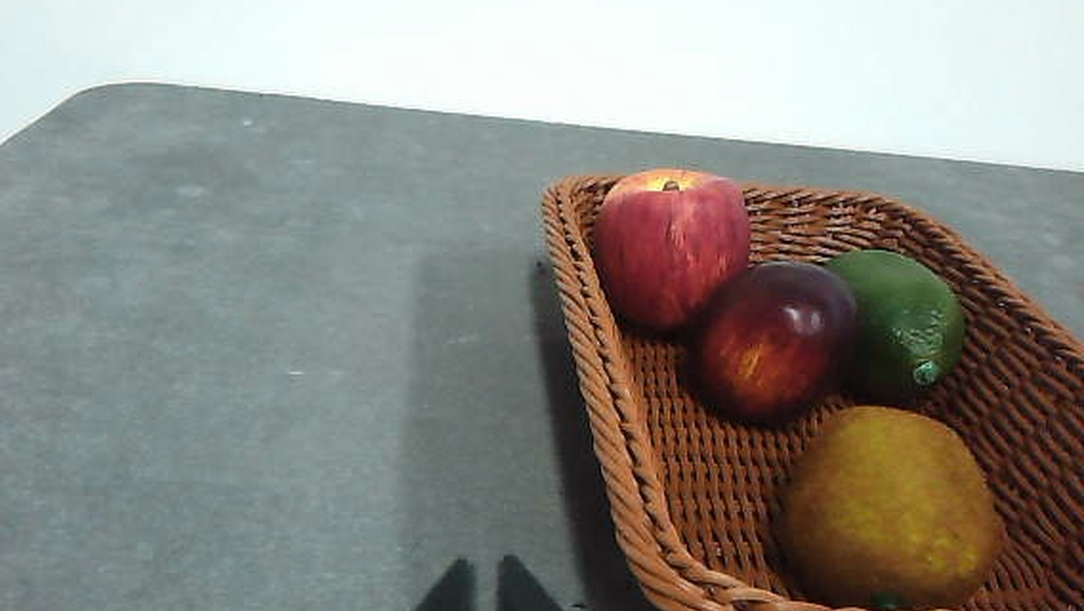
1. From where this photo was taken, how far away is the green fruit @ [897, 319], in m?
0.346 m.
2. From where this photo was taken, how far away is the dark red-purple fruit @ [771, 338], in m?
0.324 m.
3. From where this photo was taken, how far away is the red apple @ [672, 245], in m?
0.365 m.
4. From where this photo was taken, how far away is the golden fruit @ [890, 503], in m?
0.251 m.
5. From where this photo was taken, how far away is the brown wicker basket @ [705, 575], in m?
0.204 m.
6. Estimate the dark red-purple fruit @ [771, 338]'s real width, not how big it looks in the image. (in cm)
5.7 cm.
